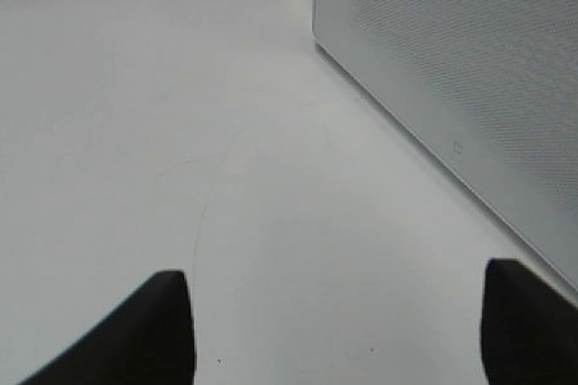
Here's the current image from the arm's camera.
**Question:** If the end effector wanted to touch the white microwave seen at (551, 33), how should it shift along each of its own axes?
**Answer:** Right 104 mm, up 25 mm and forward 199 mm

